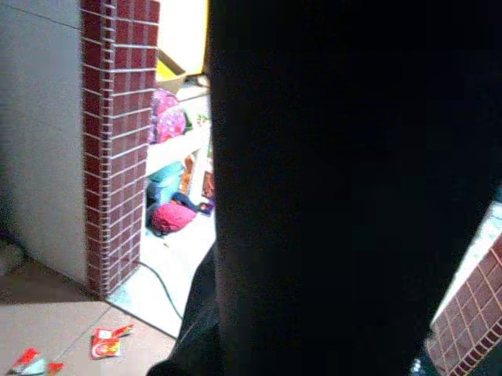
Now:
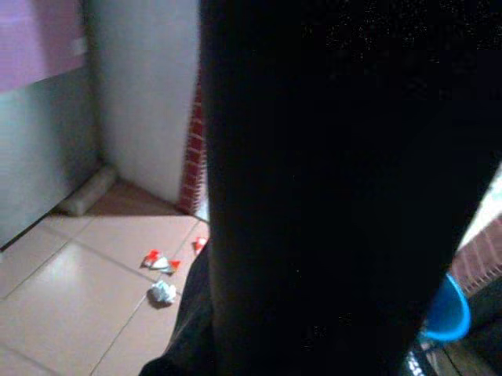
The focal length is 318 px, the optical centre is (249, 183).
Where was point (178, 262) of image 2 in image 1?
[61, 365]
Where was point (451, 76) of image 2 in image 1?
out of view
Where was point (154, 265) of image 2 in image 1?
[25, 370]
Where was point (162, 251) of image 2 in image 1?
[42, 351]
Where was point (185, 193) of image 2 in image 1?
[92, 273]
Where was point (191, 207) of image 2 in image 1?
[102, 291]
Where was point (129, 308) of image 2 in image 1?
out of view
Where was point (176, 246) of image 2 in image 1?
[67, 342]
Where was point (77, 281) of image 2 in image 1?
out of view
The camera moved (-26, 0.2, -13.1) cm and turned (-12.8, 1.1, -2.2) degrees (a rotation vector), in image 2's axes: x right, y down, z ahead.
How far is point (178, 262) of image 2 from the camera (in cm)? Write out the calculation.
Match in image 1: (61, 365)
Lens distortion: small
Corrected for the turn = (61, 365) rotated by (12.8, -1.1, 2.2) degrees = (65, 275)
Shift in x = 65 - 178 = -113 px
Pixels from centre = 65 - 249 = -184 px
Depth = (focal length * move right - pixels from centre * move ahead) / shift = (318 * (-26) - (-184) * (-13.1)) / (-113) = (-8268 - 2410.4) / (-113) = -10678.4 / (-113) = 94.5 cm
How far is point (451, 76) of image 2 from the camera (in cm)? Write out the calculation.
Match in image 1: out of view, so can't triangulate
Depth: about 5.1 cm
